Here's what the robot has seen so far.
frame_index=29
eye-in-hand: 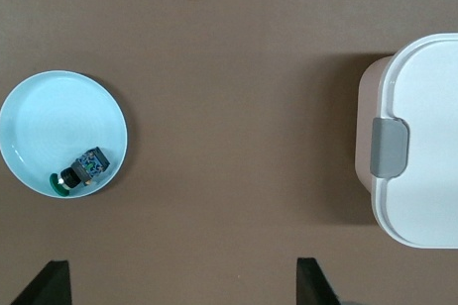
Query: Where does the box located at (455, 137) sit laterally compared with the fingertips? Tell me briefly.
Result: Roughly 27.1 cm to the right.
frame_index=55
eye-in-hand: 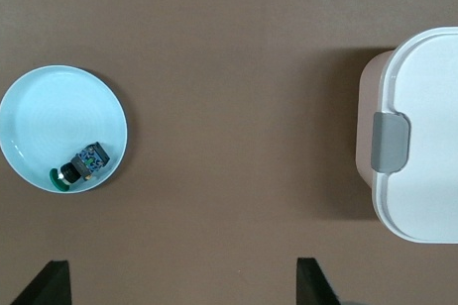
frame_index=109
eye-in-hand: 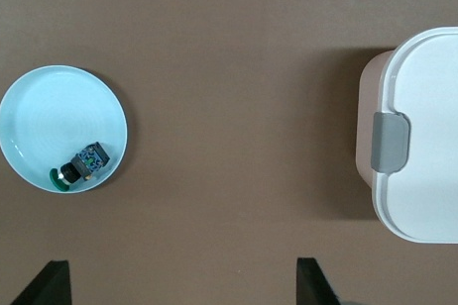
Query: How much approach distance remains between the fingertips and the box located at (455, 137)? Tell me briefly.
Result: Estimated 24.4 cm.
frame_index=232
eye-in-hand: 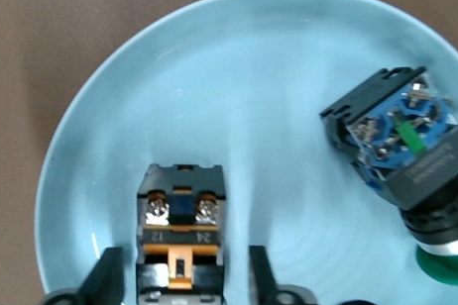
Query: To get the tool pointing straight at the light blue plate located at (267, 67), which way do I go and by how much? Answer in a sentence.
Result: You'd go 3.3 cm to the right and 8.4 cm up.
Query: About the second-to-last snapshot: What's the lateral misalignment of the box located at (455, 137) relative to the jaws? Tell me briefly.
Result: Roughly 27.0 cm to the right.
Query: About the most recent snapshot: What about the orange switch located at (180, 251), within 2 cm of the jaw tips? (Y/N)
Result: N
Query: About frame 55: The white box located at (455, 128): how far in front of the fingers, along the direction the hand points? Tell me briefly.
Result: Estimated 24.3 cm.
